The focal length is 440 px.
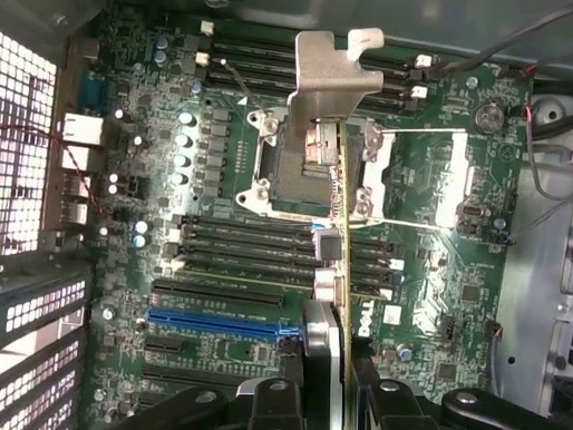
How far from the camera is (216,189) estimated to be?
0.987 feet

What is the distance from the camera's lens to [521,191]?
12.04 inches

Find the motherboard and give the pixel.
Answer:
(445,230)

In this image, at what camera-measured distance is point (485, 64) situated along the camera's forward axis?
302 mm

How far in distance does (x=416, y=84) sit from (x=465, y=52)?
0.041 metres

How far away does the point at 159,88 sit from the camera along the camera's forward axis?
0.303m

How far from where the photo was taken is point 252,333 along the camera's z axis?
303 mm

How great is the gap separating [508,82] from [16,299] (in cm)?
33.0

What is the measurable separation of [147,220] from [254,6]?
15.9 cm

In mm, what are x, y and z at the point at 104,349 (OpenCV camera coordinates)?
(-127, 94, 306)

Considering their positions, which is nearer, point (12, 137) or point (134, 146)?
point (12, 137)

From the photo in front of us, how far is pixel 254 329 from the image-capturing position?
0.303 m

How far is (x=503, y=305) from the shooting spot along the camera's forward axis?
0.317m

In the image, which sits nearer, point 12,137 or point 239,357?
point 12,137

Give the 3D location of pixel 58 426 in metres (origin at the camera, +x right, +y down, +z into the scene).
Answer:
(-0.147, 0.136, 0.282)

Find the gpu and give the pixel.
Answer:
[330,96]

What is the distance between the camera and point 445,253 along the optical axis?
0.305 m

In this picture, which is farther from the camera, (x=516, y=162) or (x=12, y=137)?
(x=516, y=162)

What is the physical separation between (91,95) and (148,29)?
0.193ft
